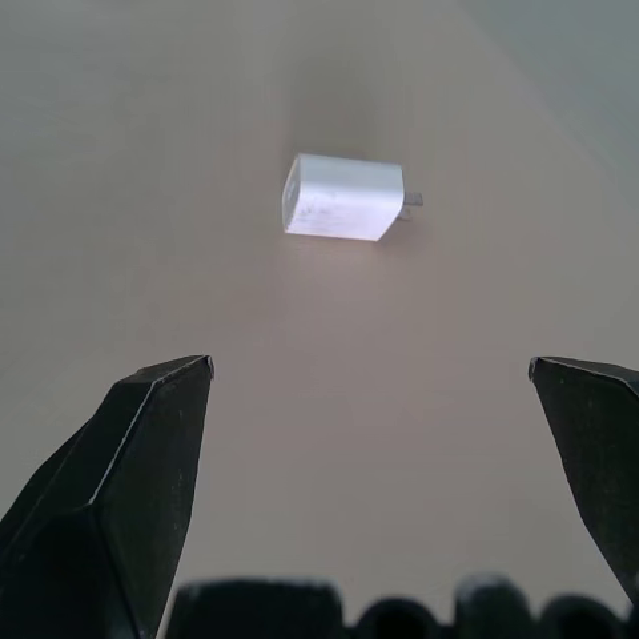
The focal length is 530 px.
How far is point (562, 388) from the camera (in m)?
0.093
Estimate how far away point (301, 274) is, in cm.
24.6
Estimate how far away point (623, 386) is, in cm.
7.6
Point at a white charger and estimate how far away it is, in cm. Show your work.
Location: (333, 196)
Edges: (349, 237), (356, 160)
Span in the image = √((356 − 349)² + (237 − 160)²) = 77 px
Physical span ≈ 3.6 cm
Depth = focal length × physical span ÷ span in the image = 530 × 3.6 ÷ 77 = 24.8 cm
